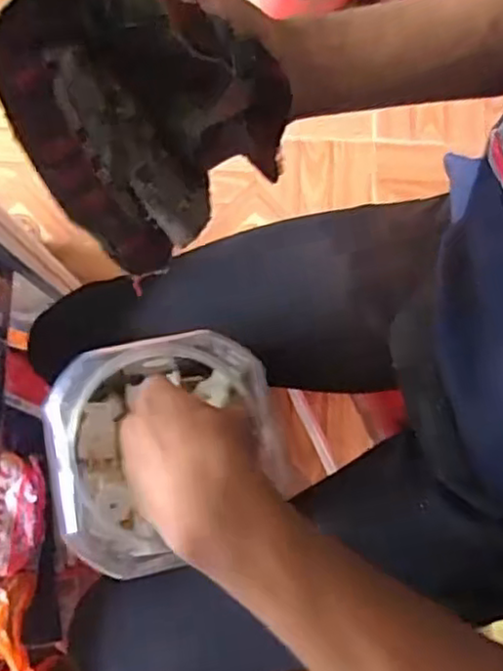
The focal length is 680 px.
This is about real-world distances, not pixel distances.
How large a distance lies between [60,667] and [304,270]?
742 mm

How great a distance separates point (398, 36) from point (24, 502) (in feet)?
2.356

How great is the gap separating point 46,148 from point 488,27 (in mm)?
280

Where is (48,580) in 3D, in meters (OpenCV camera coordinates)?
(-0.271, 0.327, 0.916)

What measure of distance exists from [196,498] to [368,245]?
0.921 ft

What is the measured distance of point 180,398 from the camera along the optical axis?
40.9cm

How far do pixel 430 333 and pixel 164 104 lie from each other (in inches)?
10.13

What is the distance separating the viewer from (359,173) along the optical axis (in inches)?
45.81

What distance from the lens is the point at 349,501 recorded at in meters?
0.532

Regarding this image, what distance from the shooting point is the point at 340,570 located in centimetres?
34.1

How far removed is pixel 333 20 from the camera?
41.7cm

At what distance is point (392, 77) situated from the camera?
435 millimetres

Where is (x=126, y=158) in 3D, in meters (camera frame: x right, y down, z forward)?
(-0.064, -0.091, 0.347)

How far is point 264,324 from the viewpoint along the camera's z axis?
22.06 inches

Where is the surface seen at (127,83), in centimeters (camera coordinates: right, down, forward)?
(-6.7, -13.8, 36.7)

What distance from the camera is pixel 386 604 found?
0.337 metres

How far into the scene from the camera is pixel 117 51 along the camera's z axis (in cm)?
35.7
